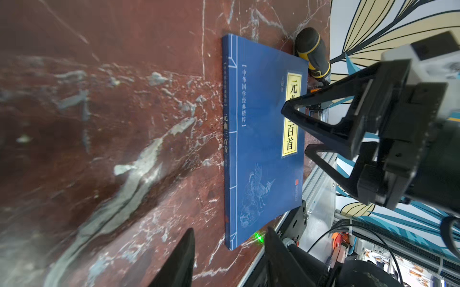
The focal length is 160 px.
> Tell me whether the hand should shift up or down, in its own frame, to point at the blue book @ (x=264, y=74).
You'd move up.
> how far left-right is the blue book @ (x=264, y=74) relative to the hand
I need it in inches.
About 1.3 in to the right, I think.
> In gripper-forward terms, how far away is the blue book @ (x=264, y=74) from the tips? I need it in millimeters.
Around 104 mm to go.
